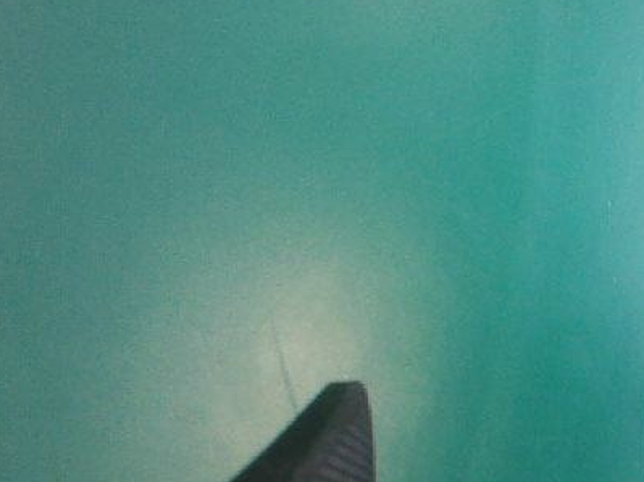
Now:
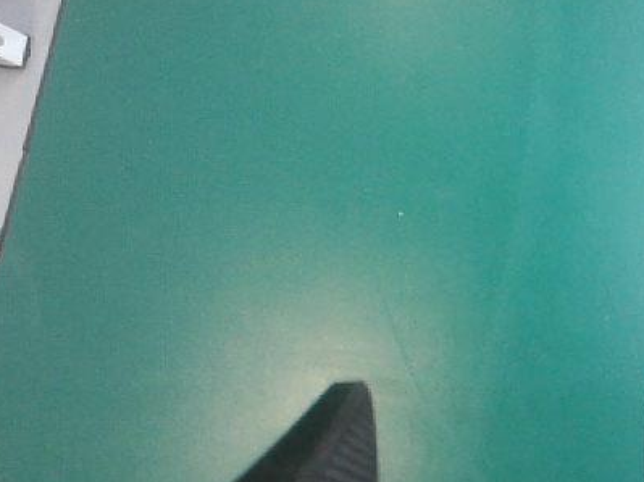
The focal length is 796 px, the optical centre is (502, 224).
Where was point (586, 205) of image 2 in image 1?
[575, 394]
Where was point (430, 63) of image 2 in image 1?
[390, 192]
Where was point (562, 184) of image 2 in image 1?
[547, 364]
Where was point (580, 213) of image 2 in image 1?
[567, 404]
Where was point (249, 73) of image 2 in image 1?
[163, 184]
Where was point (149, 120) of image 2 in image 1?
[36, 233]
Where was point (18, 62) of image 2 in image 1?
out of view
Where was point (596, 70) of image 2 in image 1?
[597, 220]
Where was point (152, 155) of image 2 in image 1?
[39, 279]
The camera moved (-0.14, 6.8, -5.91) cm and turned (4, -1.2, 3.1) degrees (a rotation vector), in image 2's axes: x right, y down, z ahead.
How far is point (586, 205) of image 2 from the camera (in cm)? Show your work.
Match in image 1: (575, 394)
Lens distortion: small
With the camera's turn undone = (575, 394) rotated by (-4, 1.2, -3.1) degrees = (604, 449)
Disparity in y = 449 − 205 = 244 px
Pixels from centre = 449 − 224 = 225 px
Depth = (focal length × move down − pixels from centre × move ahead) ÷ disparity = (796 × 6.8 − 225 × (-5.91)) ÷ 244 = (5412.8 − (-1329.75)) ÷ 244 = 6742.55 ÷ 244 = 27.6 cm
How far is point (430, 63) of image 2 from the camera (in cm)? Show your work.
Match in image 1: (390, 192)
Lens distortion: small
With the camera's turn undone = (390, 192) rotated by (-4, 1.2, -3.1) degrees = (407, 253)
Disparity in y = 253 − 63 = 190 px
Pixels from centre = 253 − 224 = 29 px
Depth = (focal length × move down − pixels from centre × move ahead) ÷ disparity = (796 × 6.8 − 29 × (-5.91)) ÷ 190 = (5412.8 − (-171.39)) ÷ 190 = 5584.19 ÷ 190 = 29.4 cm
